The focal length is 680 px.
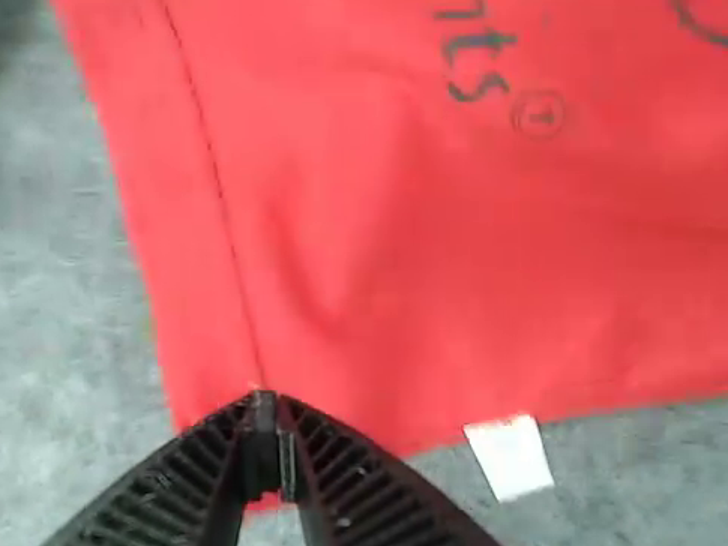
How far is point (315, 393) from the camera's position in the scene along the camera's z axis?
0.544ft

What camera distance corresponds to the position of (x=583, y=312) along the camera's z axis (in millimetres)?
178

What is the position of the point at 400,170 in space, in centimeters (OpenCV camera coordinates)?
(0.9, -2.5, 16.7)

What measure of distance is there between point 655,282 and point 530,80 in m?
0.060

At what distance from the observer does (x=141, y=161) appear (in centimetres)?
16.7

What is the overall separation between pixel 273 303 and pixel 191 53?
0.208 ft

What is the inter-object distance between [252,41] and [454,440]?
0.374 feet

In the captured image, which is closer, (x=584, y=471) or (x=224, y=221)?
(x=224, y=221)

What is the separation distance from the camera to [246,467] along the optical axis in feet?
0.375

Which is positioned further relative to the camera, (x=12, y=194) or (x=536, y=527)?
(x=536, y=527)

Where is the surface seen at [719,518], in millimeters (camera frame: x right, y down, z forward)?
(98, 68, 197)

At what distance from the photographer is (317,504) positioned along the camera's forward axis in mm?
96

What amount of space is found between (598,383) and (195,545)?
12.6 cm

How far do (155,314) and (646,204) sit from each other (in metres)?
0.126

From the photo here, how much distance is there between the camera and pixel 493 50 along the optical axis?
0.540 feet

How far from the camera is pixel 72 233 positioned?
0.171 m

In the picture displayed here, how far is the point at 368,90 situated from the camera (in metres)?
0.164

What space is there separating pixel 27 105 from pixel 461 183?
0.359 feet

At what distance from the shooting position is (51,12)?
0.533 ft

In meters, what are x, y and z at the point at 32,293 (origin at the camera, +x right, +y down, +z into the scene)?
(-0.087, 0.005, 0.173)
